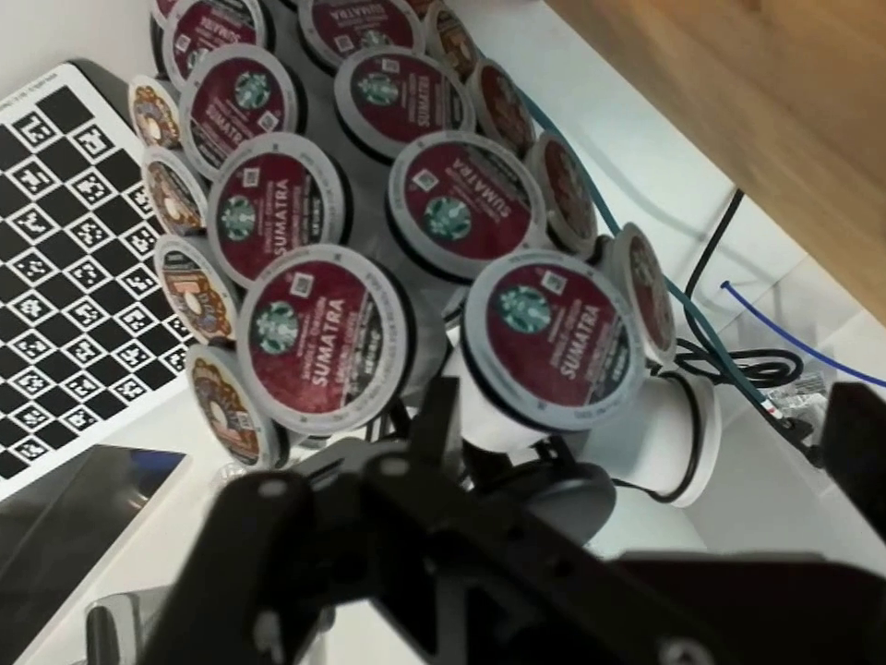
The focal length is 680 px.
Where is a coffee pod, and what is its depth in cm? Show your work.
Pixel: (546, 363)
Edge pixels: (510, 255), (565, 432)
Size in the image = √((565 − 510)² + (432 − 255)²) = 185 px
Real size ≈ 4.7 cm
Distance from the camera = focal length × real size ÷ size in the image = 680 × 4.7 ÷ 185 = 17.3 cm
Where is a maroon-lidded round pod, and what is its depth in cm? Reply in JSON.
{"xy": [280, 199], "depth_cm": 20.9}
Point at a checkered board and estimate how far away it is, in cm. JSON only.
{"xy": [50, 329], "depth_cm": 43.0}
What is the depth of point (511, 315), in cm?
16.8
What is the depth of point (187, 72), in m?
0.272
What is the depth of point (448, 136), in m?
0.209
